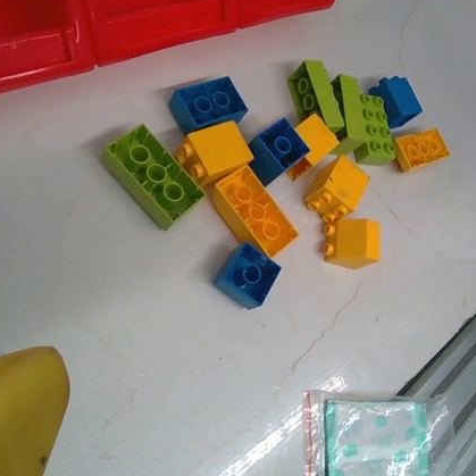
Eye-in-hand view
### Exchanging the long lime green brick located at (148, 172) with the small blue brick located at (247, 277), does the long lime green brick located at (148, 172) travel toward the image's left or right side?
right

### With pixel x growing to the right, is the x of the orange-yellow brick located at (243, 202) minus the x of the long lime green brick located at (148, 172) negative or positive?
positive

